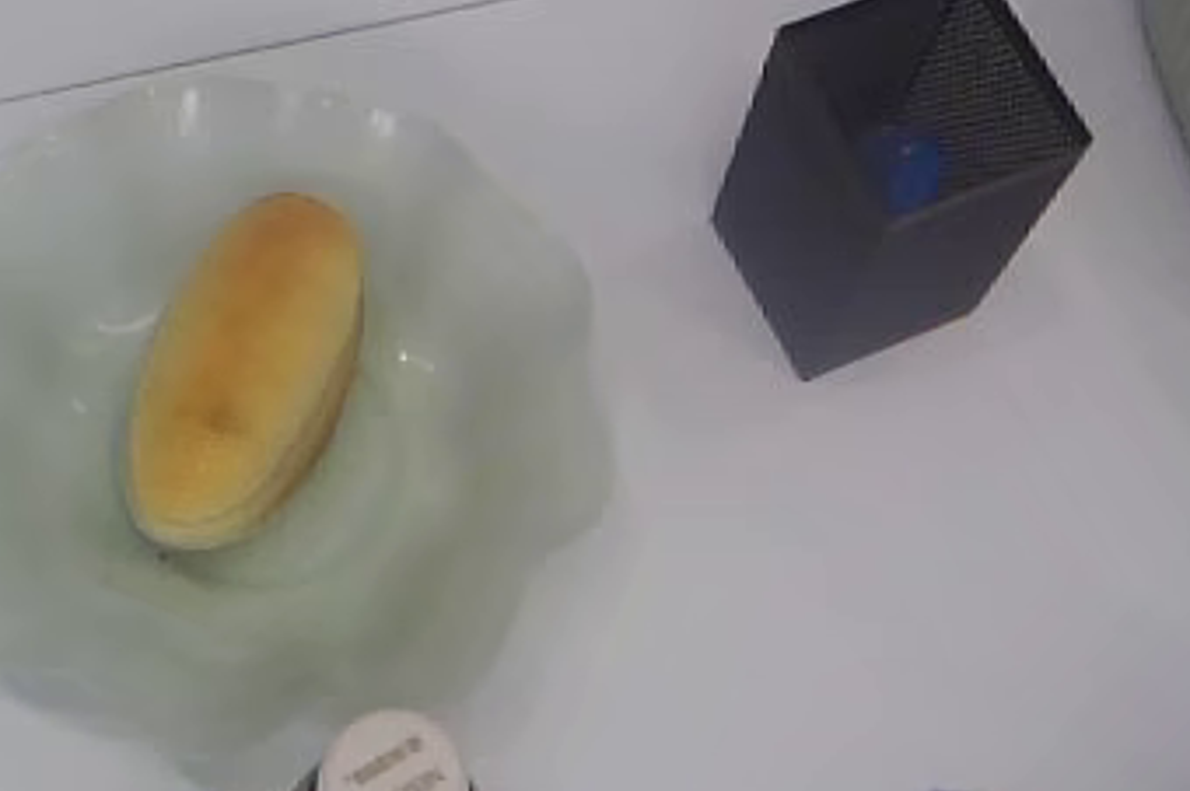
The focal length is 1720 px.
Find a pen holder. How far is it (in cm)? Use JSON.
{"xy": [915, 134], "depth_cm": 57.5}
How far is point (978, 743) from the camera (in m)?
0.546
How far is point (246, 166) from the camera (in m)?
0.551
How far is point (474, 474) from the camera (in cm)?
54.9
